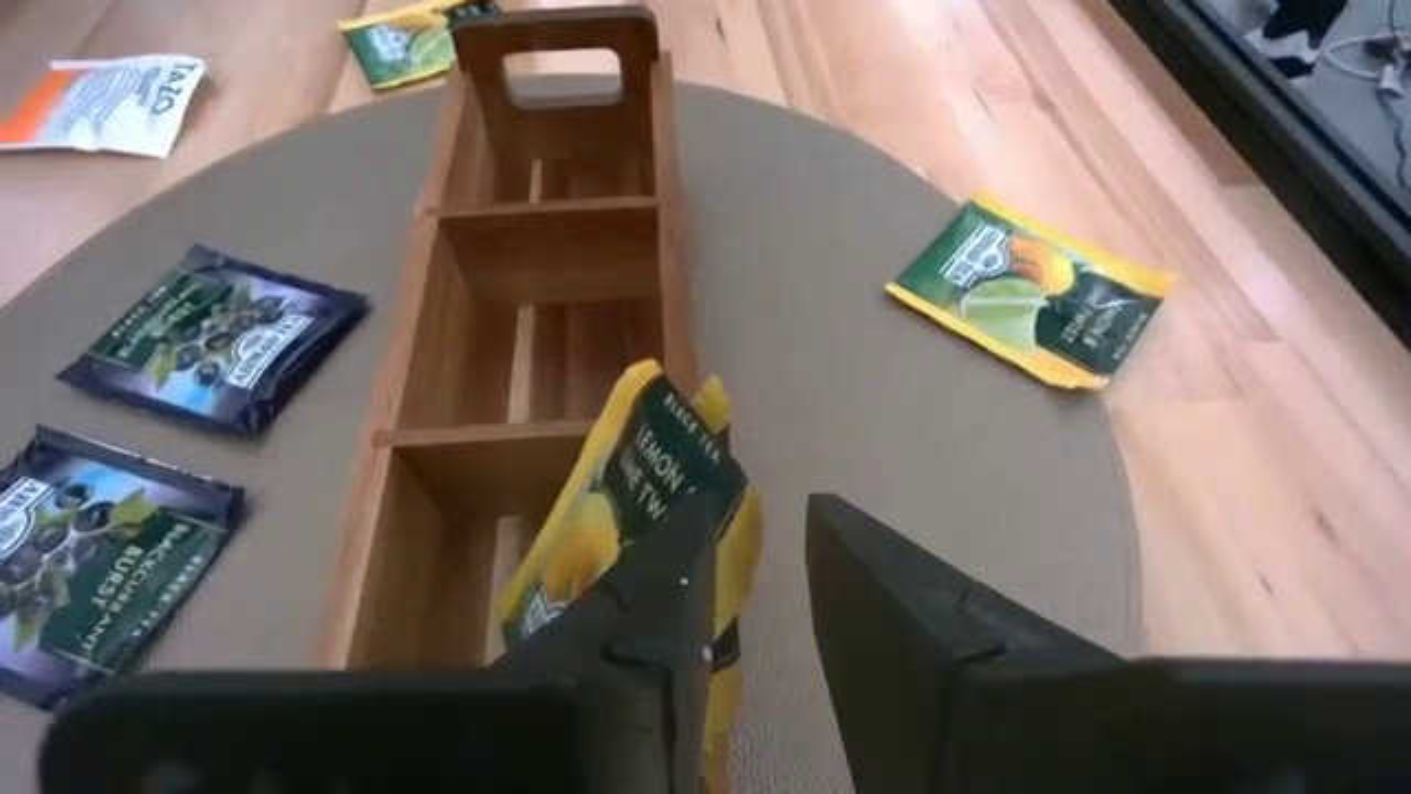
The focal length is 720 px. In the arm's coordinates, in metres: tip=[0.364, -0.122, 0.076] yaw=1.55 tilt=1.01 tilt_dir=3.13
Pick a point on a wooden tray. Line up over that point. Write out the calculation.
Wooden tray: pixel (477, 331)
Going straight down, the gripper lands at: (748, 682)
Error right in the image ≈ -0.083 m
Error up in the image ≈ 0.101 m
Image right, in the arm's axes = (cos(yaw), sin(yaw)) = (cos(1.55), sin(1.55)) = (0.021, 1.000)
Image up, in the arm's axes = (-sin(yaw), cos(yaw)) = (-1.000, 0.021)
Move = error right * image right + error up * image up = -0.083 * (0.021, 1.000) + 0.101 * (-1.000, 0.021) = (-0.103, -0.081) m
New position = tip + move = (0.364, -0.122) + (-0.103, -0.081) = (0.261, -0.203) m
Distance to move = sqrt((-0.103)^2 + (-0.081)^2) = 0.131 m
Lined up already (within 0.02 m)? 0.131 >= 0.02, so no
